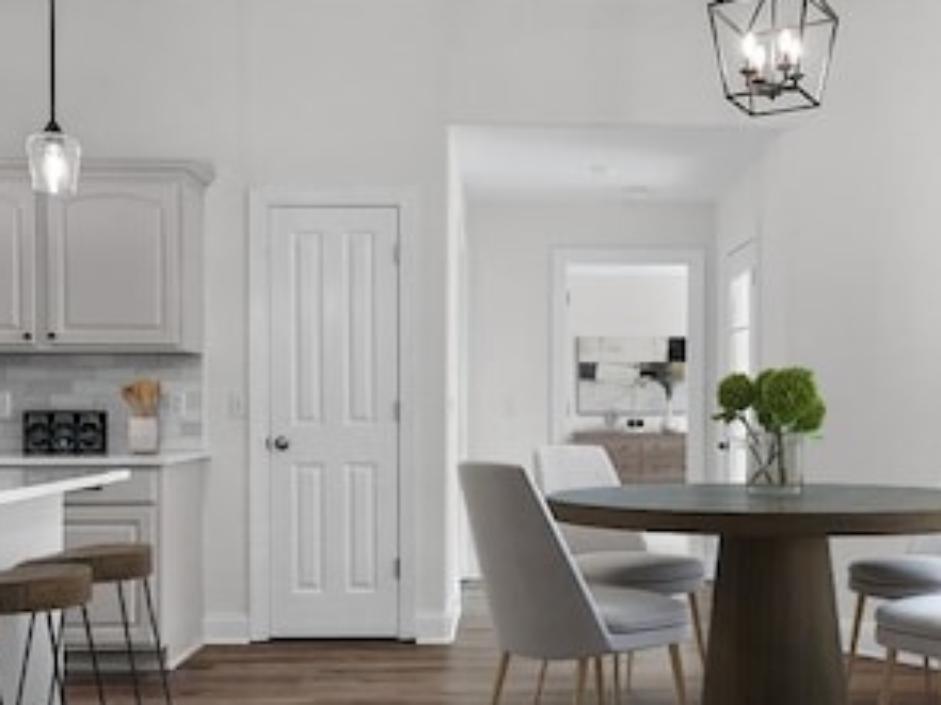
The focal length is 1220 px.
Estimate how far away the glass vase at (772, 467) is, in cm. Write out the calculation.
Edges: (747, 462), (805, 462)
True size ~ 17.4 cm
Size in the image = 805 - 747 = 58 px
Depth = focal length * true size / size in the image = 1220 * 17.4 / 58 = 366.0 cm
